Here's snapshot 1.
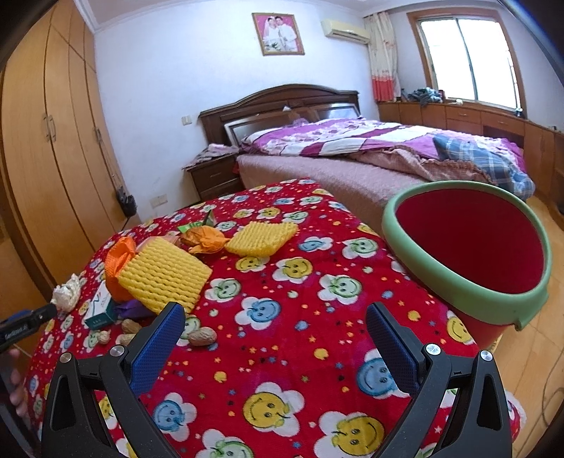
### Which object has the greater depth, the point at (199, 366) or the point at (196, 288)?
point at (196, 288)

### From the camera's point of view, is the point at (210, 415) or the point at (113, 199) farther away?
point at (113, 199)

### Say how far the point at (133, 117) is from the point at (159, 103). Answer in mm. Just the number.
287

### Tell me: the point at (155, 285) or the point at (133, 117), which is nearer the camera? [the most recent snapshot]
point at (155, 285)

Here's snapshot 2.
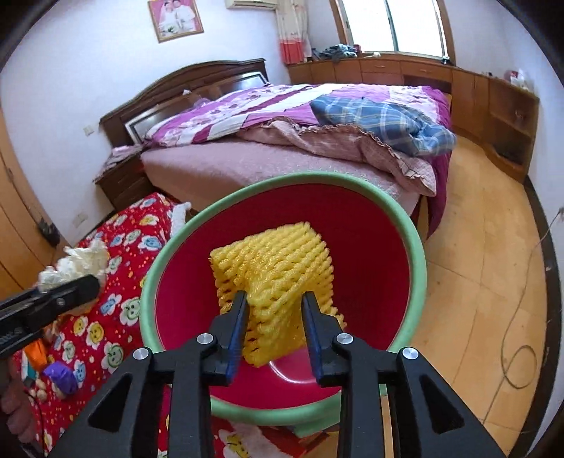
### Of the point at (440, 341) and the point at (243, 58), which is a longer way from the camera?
point at (243, 58)

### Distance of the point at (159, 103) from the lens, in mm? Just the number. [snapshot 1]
1527

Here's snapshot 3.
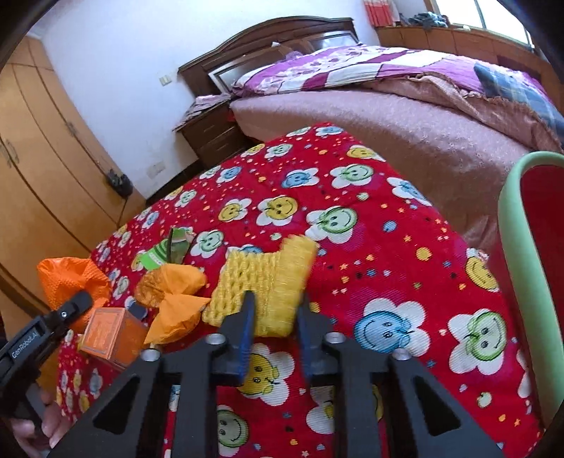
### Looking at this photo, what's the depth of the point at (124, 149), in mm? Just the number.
1427

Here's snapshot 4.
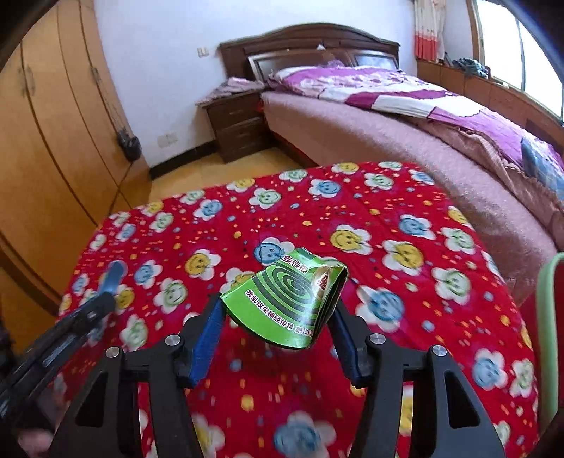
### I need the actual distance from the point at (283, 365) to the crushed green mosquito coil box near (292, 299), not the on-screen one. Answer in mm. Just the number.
62

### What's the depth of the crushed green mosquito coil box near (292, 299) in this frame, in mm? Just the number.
107

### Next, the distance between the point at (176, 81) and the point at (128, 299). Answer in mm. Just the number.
1831

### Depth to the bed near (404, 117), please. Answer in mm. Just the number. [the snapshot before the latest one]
426

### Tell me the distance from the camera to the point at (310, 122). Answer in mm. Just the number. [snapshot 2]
578

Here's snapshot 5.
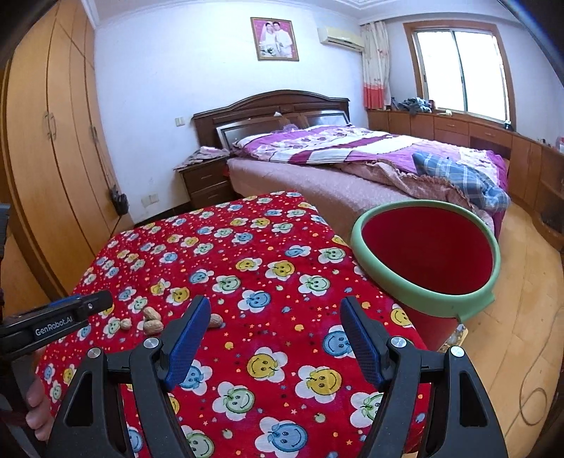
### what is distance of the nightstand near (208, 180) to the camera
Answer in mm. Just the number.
1807

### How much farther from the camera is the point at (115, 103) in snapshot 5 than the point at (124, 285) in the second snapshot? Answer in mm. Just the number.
1096

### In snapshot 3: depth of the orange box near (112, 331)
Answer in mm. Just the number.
112

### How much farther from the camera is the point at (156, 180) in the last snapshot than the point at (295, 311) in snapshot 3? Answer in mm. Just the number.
1746

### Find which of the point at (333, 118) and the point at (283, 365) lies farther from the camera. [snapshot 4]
point at (333, 118)

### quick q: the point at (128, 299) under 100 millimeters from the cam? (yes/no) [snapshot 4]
No

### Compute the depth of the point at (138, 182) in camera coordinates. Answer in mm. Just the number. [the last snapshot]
1758

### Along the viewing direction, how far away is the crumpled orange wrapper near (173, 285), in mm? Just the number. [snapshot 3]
147

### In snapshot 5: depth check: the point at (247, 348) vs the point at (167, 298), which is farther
point at (167, 298)

